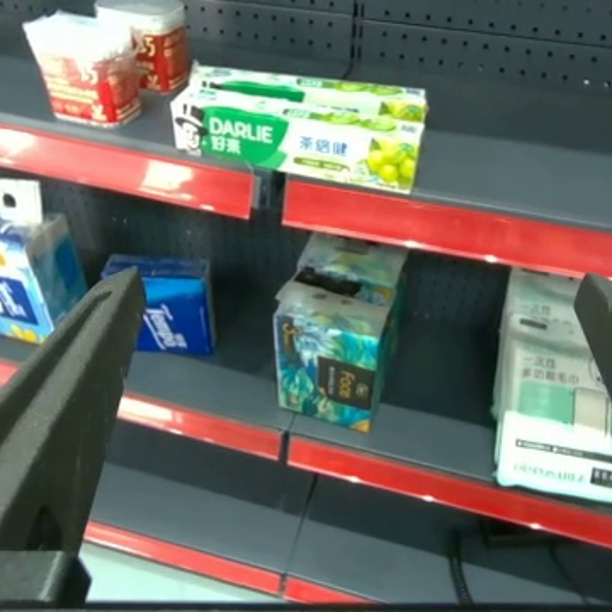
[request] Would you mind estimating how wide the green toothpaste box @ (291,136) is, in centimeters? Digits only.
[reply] 5.9
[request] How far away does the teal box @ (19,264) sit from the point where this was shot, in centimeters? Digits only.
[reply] 76.4
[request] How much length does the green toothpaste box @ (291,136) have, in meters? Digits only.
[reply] 0.218
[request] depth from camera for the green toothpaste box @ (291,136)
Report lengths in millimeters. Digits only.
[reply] 481
